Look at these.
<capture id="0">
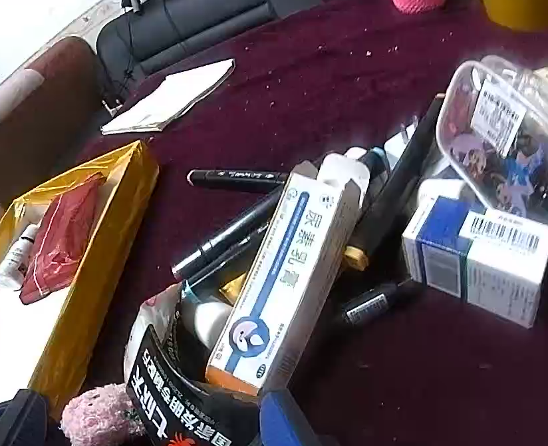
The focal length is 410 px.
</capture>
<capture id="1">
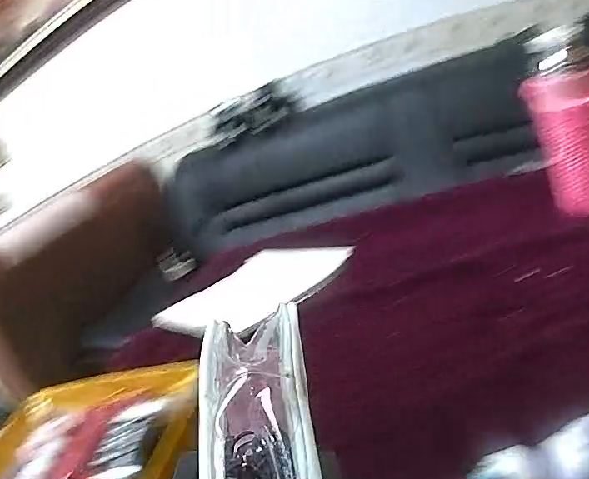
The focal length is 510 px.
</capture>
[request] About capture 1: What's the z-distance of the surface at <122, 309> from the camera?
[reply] 155.1 cm
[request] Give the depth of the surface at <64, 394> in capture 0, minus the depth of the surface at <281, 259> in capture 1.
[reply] -45.5 cm
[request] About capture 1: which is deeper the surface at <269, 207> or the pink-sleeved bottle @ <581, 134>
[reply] the surface at <269, 207>
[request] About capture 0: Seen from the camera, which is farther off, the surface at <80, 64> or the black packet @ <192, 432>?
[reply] the surface at <80, 64>
